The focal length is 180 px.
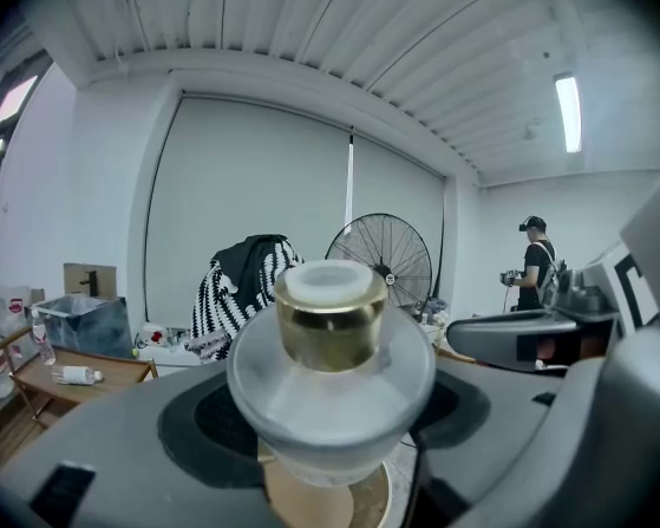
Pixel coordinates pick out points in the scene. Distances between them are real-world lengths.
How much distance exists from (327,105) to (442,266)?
2518mm

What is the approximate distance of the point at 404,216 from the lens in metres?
2.034

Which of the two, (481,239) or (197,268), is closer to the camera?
(197,268)

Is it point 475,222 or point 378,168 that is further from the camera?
point 475,222

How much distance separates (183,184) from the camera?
3.518ft

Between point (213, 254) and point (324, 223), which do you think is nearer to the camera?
point (213, 254)

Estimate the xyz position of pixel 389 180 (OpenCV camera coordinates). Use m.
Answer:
(0.682, -0.967, 1.910)

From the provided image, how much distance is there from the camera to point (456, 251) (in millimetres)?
2276

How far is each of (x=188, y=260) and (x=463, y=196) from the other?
3516mm

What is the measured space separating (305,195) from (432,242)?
6.134ft

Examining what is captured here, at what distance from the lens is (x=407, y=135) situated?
5.642ft

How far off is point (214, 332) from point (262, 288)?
0.981ft

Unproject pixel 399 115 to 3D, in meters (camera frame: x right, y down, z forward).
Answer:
(0.795, -1.682, 1.618)

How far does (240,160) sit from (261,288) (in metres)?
1.154

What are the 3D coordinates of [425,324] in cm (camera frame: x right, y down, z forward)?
(122.9, 76.7, 207.7)

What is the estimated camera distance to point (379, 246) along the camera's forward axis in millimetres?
1034

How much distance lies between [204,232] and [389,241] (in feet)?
4.294

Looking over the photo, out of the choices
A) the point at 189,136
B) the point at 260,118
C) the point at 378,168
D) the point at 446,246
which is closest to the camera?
the point at 189,136

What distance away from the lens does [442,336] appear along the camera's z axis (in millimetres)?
1377

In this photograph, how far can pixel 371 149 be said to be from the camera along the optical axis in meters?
1.793

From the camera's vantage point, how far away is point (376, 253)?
1.032 meters

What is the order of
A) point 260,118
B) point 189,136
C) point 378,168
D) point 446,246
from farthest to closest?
point 446,246 > point 378,168 > point 260,118 > point 189,136

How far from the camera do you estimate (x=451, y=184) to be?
7.620ft
